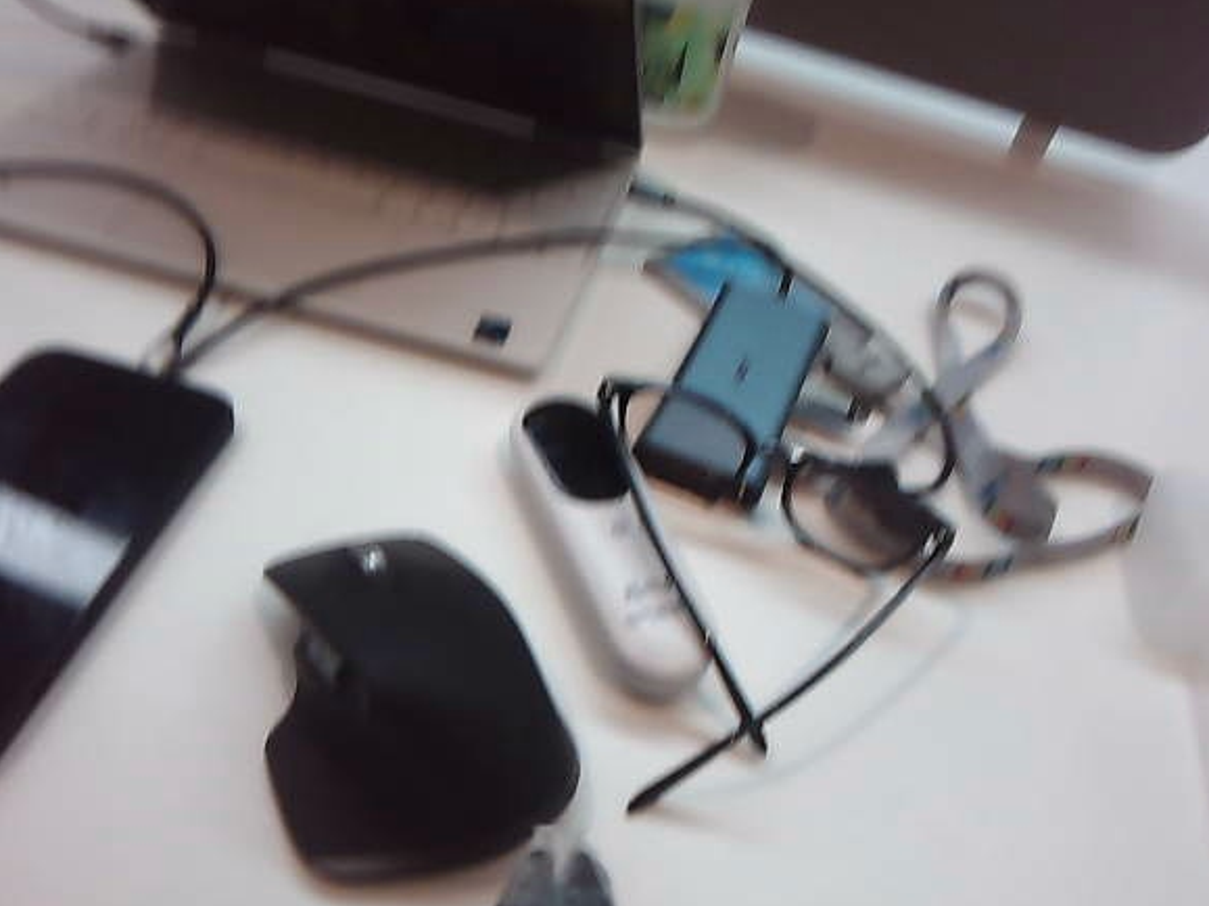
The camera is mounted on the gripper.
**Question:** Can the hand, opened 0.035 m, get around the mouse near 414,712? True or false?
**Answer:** False

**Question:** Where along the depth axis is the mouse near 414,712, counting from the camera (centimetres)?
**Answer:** The depth is 25 cm.

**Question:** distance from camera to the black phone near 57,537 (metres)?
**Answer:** 0.31 m, roughly.

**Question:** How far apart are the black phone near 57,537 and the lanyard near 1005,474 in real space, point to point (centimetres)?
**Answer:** The distance is about 36 cm.

